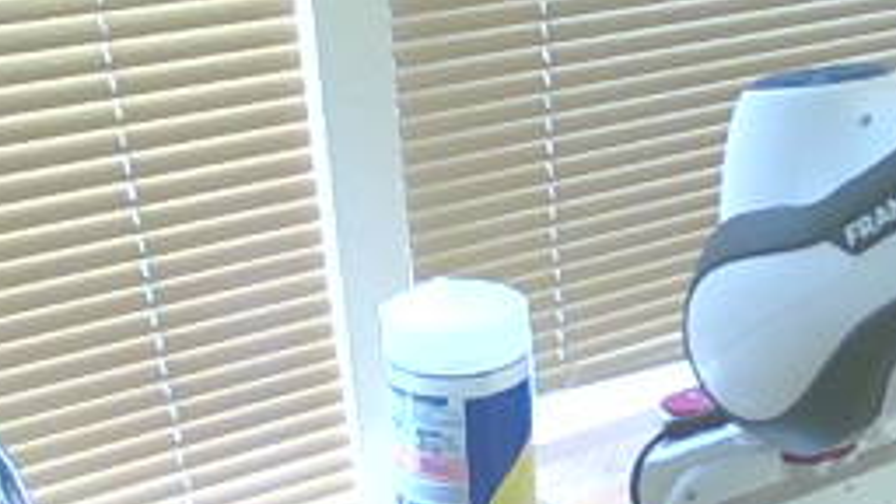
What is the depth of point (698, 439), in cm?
68.6
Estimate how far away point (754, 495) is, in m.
0.70
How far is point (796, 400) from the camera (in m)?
0.53
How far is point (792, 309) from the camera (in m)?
0.52
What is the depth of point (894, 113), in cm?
61.1
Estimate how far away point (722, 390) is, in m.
0.56
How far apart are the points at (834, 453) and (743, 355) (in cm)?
18.0
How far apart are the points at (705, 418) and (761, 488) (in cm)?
5.2
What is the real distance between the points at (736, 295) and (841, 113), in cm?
12.7
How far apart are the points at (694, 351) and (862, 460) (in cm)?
20.8
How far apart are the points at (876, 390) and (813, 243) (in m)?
0.06
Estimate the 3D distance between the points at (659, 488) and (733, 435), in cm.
5.2
